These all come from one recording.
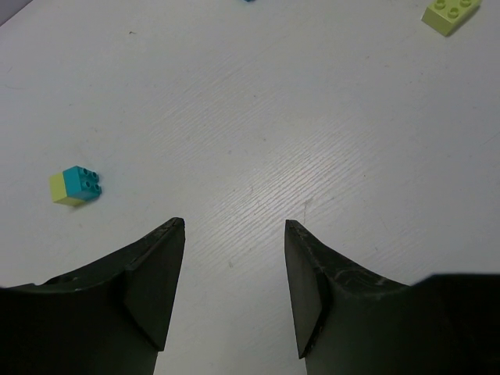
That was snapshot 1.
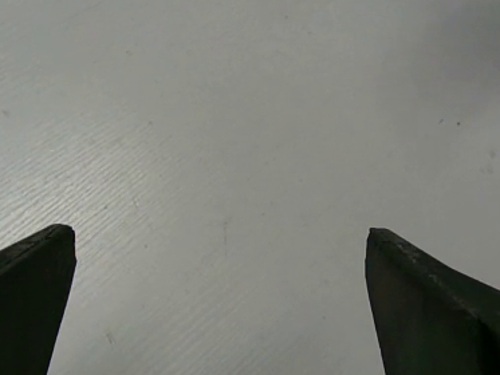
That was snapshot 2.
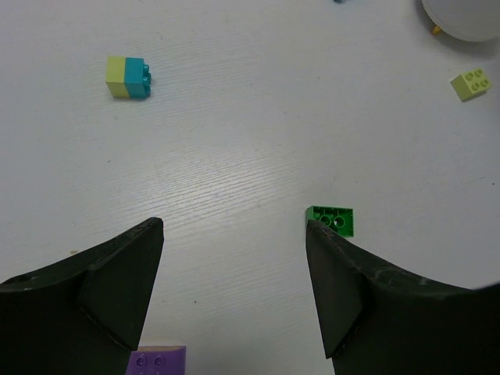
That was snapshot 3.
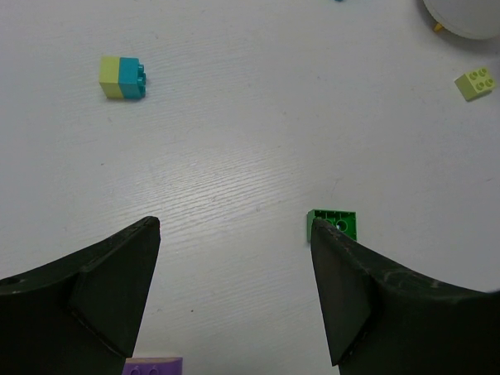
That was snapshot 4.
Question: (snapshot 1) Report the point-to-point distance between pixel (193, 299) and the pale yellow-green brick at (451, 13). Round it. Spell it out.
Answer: Fifteen inches

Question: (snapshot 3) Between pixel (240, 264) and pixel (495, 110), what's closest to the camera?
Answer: Pixel (240, 264)

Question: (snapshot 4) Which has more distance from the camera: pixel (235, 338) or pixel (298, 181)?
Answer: Pixel (298, 181)

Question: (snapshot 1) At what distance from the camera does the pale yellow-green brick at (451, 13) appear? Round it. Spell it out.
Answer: Twelve inches

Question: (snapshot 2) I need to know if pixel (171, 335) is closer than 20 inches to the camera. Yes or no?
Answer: Yes

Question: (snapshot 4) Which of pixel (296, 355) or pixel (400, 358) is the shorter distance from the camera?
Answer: Pixel (400, 358)

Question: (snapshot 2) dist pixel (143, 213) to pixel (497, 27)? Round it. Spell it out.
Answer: Fourteen inches

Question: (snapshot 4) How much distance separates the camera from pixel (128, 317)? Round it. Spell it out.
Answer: Four inches

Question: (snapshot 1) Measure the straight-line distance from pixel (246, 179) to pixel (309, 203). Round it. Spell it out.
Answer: Three inches

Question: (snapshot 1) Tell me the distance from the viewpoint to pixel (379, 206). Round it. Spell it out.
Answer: Twelve inches

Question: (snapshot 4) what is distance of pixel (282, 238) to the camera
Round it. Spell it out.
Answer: Fourteen inches

